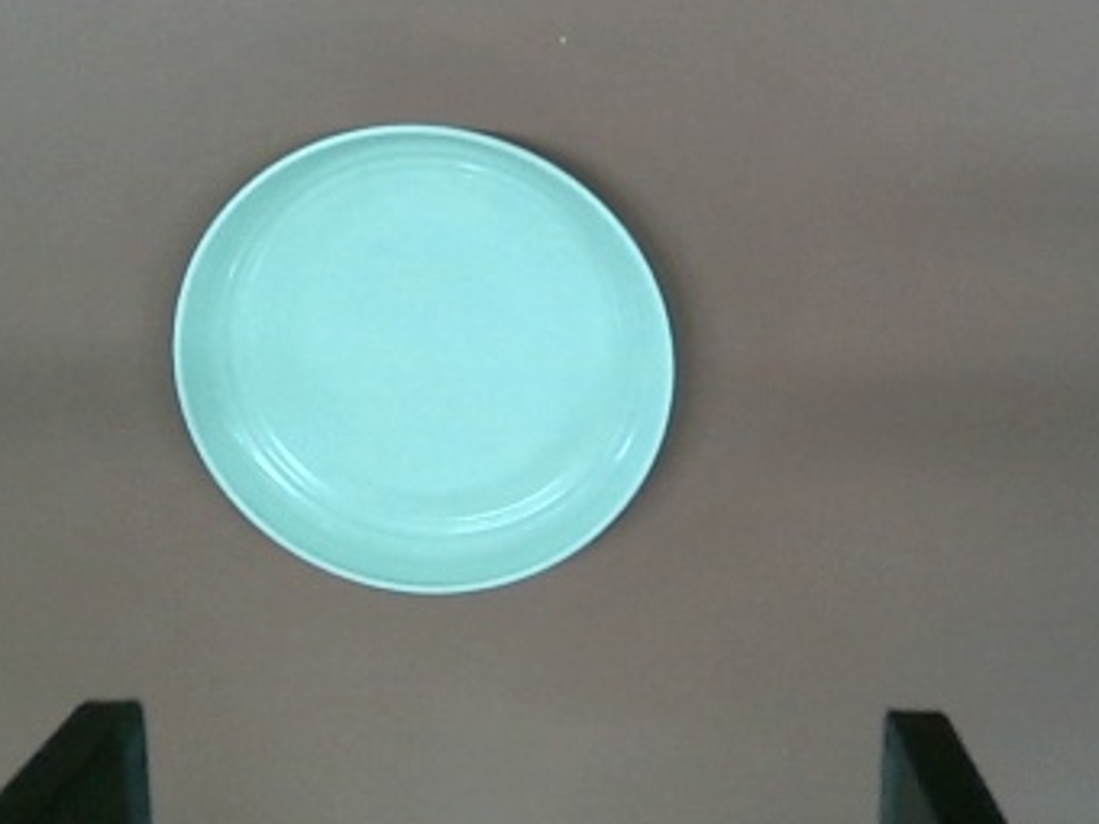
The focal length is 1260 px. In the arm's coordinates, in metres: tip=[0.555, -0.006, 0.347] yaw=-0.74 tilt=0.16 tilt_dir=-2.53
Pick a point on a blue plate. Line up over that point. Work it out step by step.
Blue plate: at (425, 340)
Spot straight below the gripper: (601, 210)
Offset right in the image ≈ -0.074 m
Offset up in the image ≈ -0.057 m
Image right, in the arm's axes = (cos(yaw), sin(yaw)) = (cos(-0.74), sin(-0.74)) = (0.738, -0.674)
Image up, in the arm's axes = (-sin(yaw), cos(yaw)) = (0.674, 0.738)
Move = offset right × image right + offset up × image up = -0.074 × (0.738, -0.674) + (-0.057) × (0.674, 0.738) = (-0.093, 0.008) m
Target = tip + move = (0.555, -0.006) + (-0.093, 0.008) = (0.462, 0.002) m
Distance to move = √((-0.093)² + 0.008²) = 0.093 m
Lined up before the move (within 0.02 m)? 0.093 ≥ 0.02, so no
